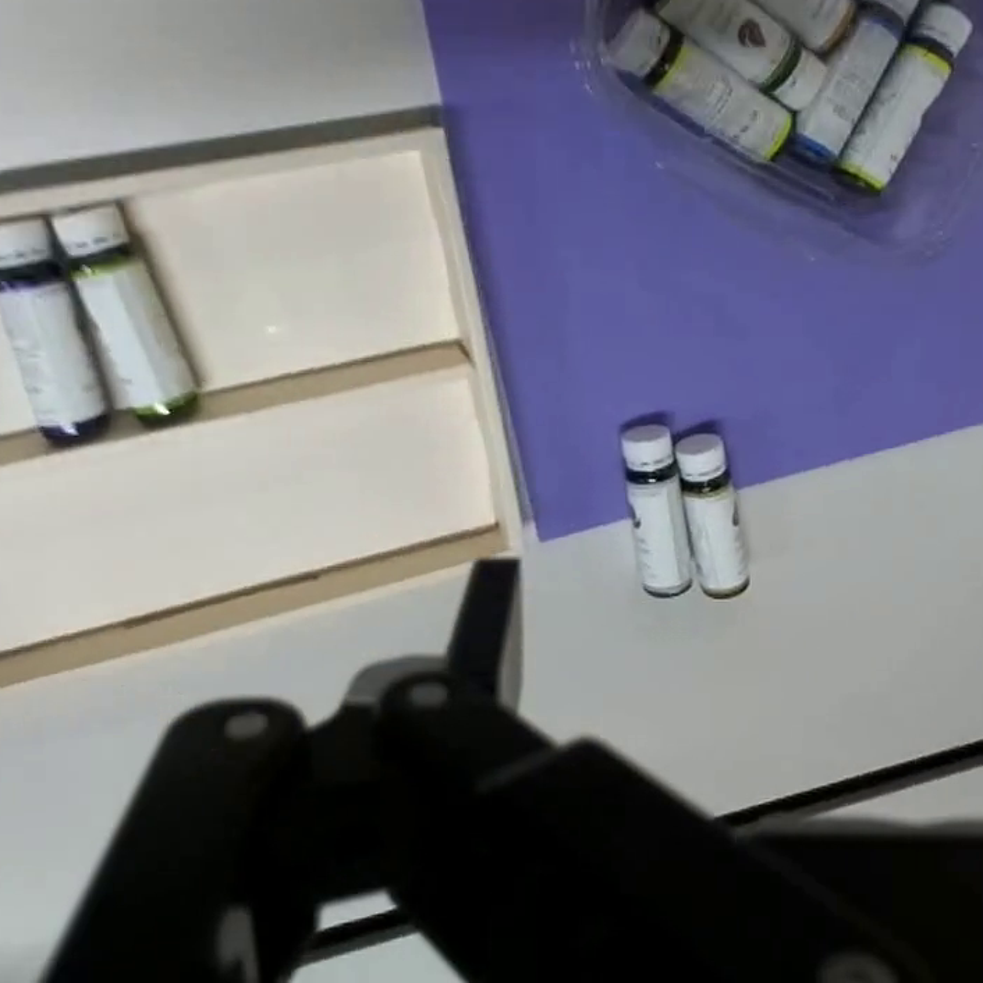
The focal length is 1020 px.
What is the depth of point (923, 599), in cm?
55.4
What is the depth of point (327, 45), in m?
0.374
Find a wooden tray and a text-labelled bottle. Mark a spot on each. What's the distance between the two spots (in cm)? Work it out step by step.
Wooden tray: pixel (36, 563), depth ≈ 40.9 cm
Text-labelled bottle: pixel (148, 365), depth ≈ 37.7 cm
Difference in the image plane ≈ 9.6 cm
Depth difference = 40.9 - 37.7 = 3.2 cm
Total distance = √(difference in the image plane² + depth difference²) = √(9.6² + 3.2²) = 10.1 cm
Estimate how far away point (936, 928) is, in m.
0.084
